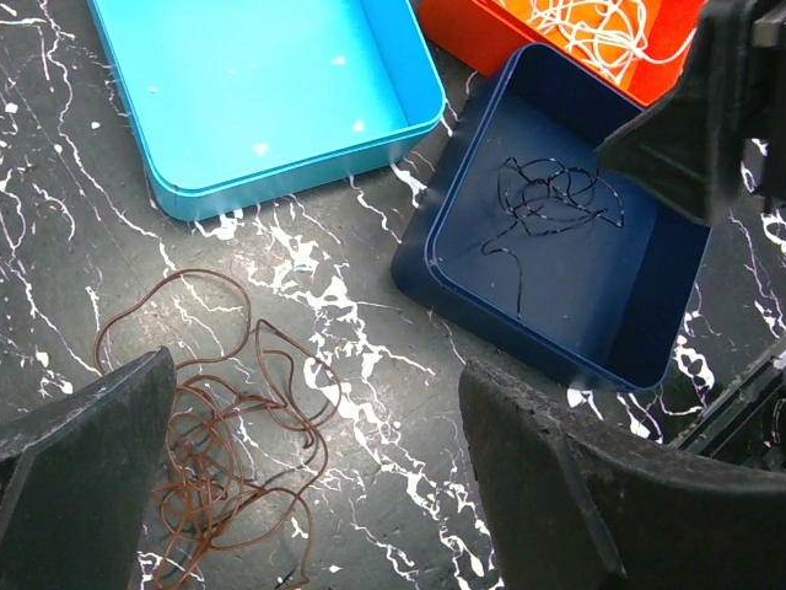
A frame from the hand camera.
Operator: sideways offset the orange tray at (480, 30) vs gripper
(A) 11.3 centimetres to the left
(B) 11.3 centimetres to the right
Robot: (B)
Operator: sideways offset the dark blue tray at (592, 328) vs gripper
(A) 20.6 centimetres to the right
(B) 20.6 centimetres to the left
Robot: (A)
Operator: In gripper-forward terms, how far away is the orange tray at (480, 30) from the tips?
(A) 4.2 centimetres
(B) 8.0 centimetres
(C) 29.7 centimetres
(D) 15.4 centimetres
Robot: (C)
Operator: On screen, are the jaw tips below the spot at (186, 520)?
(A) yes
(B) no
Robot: (B)
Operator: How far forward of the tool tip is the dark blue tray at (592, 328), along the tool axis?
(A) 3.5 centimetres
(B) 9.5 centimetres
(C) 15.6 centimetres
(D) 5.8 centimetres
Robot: (C)
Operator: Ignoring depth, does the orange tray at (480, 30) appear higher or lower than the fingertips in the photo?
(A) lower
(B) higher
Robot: (B)
